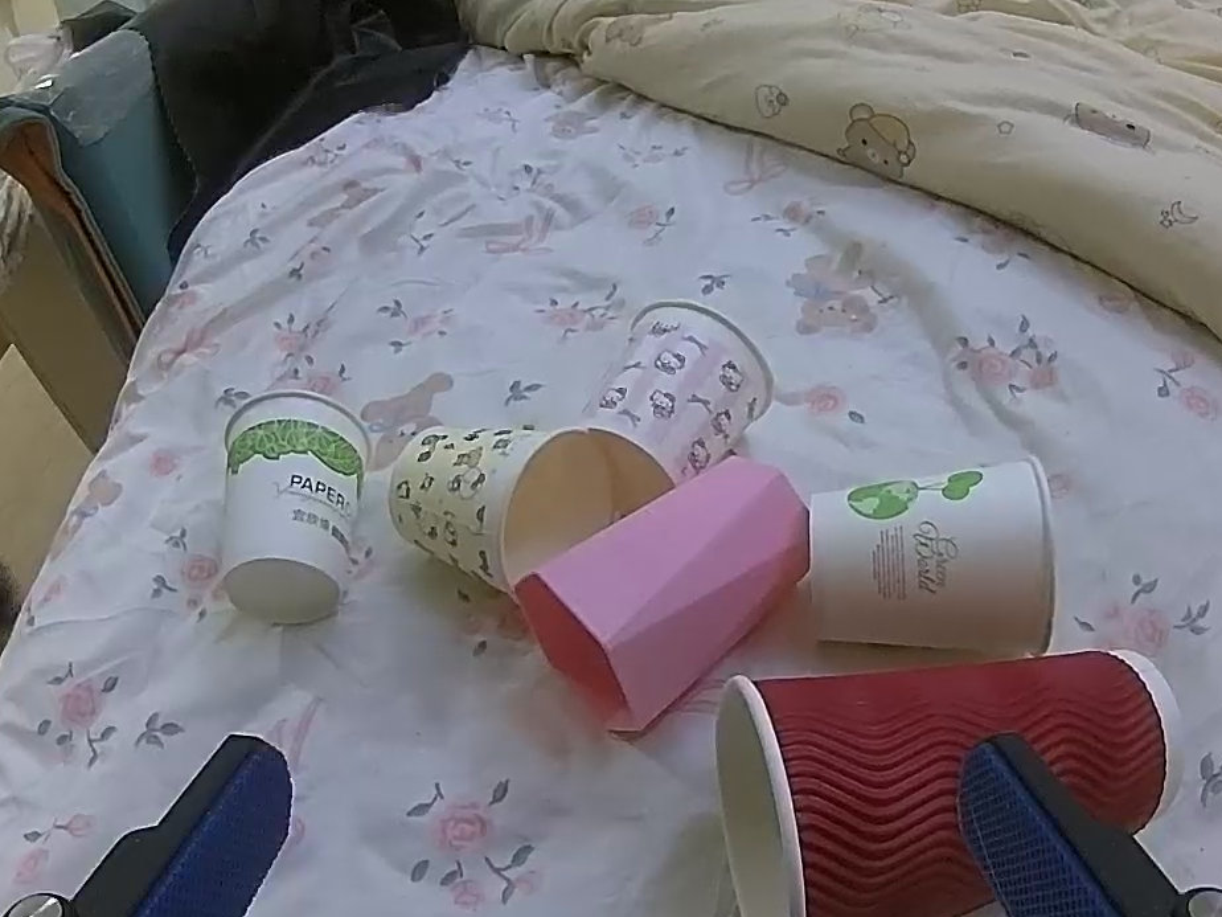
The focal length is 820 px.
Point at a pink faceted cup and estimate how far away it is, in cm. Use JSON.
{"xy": [669, 590], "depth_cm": 25.7}
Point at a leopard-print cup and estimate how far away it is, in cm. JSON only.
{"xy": [496, 511], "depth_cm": 28.4}
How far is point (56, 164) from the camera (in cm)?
45.4
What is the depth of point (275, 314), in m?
0.505
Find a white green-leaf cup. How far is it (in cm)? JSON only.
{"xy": [934, 557], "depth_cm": 24.9}
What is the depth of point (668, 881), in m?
0.243
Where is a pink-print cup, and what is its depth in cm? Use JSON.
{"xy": [683, 392], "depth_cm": 31.5}
